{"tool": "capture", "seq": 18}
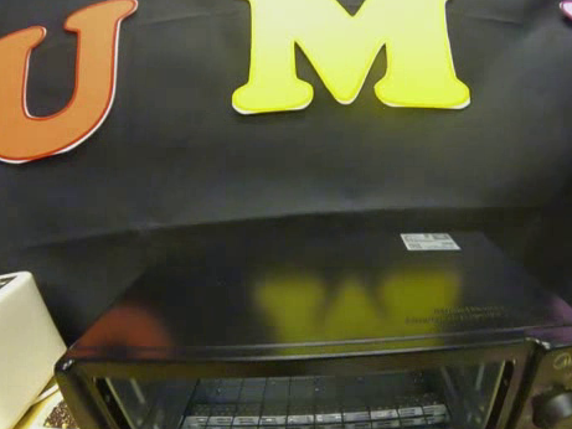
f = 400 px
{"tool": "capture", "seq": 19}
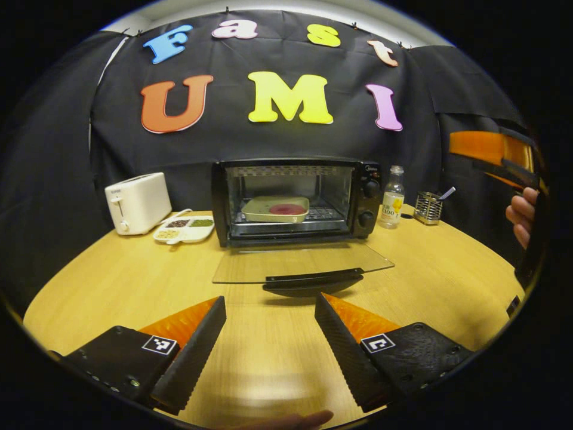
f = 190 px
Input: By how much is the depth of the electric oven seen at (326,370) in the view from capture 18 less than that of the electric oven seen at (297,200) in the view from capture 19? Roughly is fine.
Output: 293 mm
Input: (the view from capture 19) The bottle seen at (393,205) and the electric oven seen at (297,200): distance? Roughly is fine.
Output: approx. 245 mm
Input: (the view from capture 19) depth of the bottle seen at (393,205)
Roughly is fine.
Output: approx. 429 mm
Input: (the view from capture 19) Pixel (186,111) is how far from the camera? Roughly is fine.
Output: approx. 527 mm
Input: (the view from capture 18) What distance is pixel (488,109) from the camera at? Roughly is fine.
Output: approx. 483 mm
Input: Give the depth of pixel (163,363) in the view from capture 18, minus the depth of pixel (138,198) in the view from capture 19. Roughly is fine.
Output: -187 mm
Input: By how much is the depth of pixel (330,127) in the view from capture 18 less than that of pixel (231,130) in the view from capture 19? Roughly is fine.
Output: 87 mm
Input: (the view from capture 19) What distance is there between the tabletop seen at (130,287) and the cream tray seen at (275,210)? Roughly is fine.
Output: approx. 335 mm
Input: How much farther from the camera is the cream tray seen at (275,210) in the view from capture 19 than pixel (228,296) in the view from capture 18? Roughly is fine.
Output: 159 mm
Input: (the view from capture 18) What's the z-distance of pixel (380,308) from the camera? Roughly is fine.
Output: approx. 209 mm
